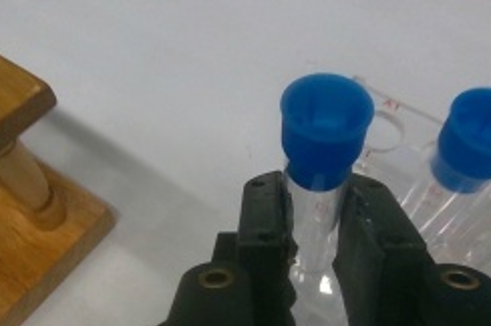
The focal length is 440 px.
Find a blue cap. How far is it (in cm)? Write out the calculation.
Pixel: (326, 103)
Opposite edges: (282, 131), (365, 131)
Apparent size = 365 − 282 = 83 px
Real size ≈ 1.3 cm
Distance from the camera = focal length × real size ÷ apparent size = 440 × 1.3 ÷ 83 = 6.9 cm
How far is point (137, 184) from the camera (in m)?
0.207
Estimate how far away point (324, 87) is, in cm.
7.1
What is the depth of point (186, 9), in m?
0.279
